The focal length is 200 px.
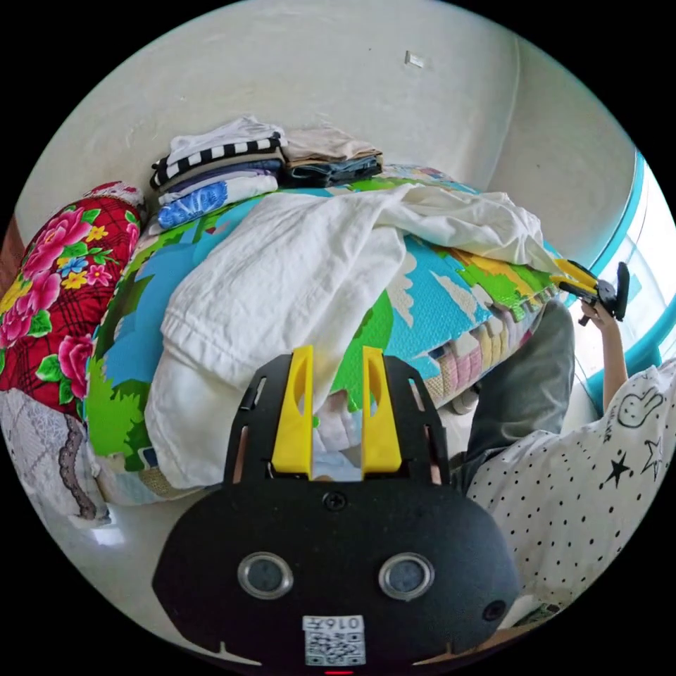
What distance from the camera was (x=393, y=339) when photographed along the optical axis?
0.823ft

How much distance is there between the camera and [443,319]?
0.881ft

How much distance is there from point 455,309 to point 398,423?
10.64 inches

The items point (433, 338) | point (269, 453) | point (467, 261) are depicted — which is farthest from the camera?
point (467, 261)

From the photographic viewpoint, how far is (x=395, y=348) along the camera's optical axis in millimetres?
245

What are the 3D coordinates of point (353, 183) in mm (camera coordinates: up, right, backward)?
(583, 49, -583)

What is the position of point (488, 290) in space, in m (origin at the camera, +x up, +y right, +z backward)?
(0.099, 0.274, -0.298)

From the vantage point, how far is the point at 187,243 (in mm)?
385

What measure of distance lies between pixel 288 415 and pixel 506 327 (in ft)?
1.31

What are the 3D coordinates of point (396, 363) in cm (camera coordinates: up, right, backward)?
(-1.0, 3.0, -10.3)

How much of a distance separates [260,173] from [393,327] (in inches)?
26.79

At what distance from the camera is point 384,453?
2.49 inches

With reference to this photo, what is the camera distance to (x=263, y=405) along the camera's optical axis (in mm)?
80

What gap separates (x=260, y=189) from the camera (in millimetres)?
497

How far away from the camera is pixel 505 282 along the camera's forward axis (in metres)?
0.31

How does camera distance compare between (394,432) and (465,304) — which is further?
(465,304)

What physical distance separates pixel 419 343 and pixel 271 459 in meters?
0.23

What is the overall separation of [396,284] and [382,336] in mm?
102

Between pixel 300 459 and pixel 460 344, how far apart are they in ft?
0.90

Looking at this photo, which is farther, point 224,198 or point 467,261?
point 224,198

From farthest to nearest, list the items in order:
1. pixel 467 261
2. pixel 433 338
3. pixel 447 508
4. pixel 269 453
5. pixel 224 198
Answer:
pixel 224 198
pixel 467 261
pixel 433 338
pixel 269 453
pixel 447 508

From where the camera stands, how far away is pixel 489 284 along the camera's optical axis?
1.005ft

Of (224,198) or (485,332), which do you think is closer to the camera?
(485,332)
